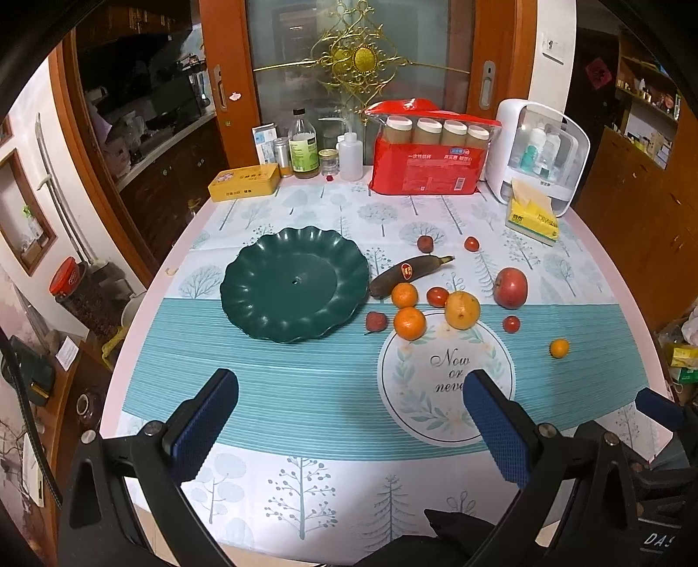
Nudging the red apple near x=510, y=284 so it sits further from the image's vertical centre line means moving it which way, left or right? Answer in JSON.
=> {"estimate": "right"}
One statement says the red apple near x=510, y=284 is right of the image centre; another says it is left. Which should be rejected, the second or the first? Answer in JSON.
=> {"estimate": "the second"}
